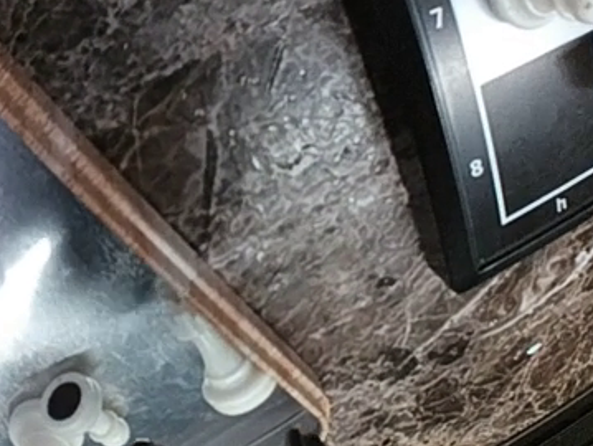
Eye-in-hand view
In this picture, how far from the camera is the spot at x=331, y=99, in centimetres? 11.3
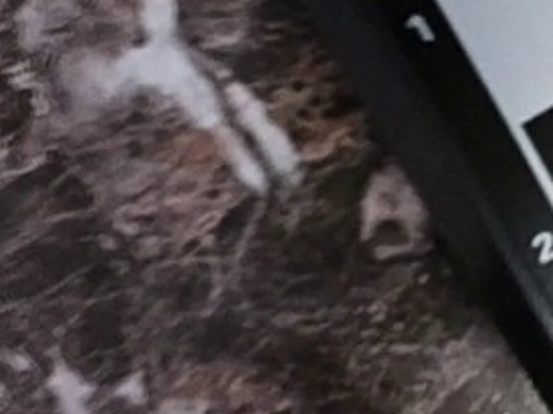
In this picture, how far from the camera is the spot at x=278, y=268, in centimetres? 10.7
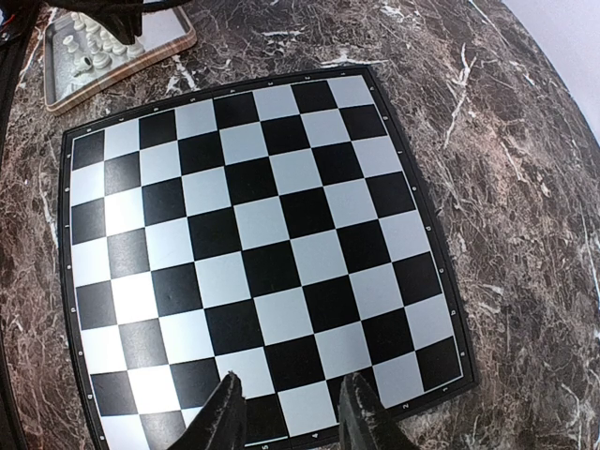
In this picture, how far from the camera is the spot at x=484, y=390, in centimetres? 20.2
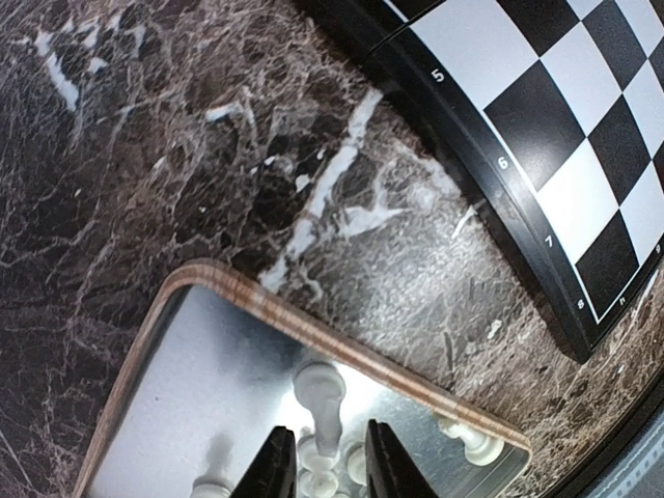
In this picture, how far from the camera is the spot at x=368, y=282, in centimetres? 11.4
